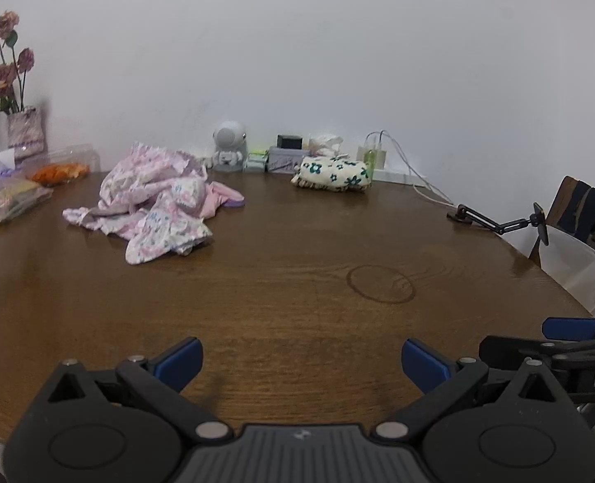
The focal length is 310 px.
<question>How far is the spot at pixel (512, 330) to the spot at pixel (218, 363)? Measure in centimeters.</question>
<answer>Around 29.6 centimeters.</answer>
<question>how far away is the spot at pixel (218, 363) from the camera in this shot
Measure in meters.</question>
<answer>Around 0.207 meters.</answer>
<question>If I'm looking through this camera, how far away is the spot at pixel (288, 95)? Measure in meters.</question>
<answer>Around 0.763 meters.</answer>
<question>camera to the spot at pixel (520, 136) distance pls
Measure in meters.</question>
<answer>Around 0.829 meters.</answer>
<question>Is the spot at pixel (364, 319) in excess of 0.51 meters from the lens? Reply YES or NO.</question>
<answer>NO.</answer>
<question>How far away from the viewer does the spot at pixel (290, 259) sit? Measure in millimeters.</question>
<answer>Around 361 millimeters.</answer>
